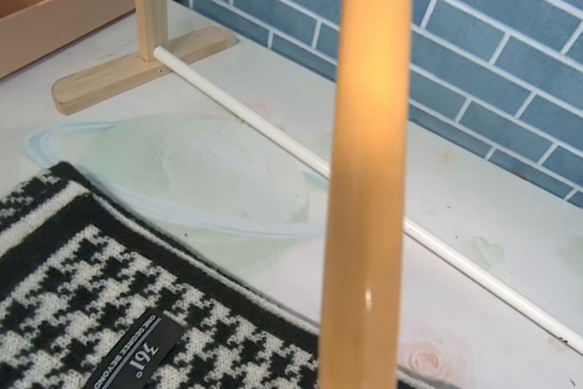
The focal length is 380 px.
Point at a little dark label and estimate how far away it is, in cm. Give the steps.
Location: (118, 380)
Opposite edges: (114, 345), (151, 372)
Size in the image = sqrt((151 - 114)^2 + (372 - 345)^2) = 46 px
Real size ≈ 2.7 cm
Depth = focal length * real size / size in the image = 380 * 2.7 / 46 = 22.3 cm
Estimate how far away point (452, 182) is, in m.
0.465
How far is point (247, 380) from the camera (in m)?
0.241
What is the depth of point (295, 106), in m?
0.461
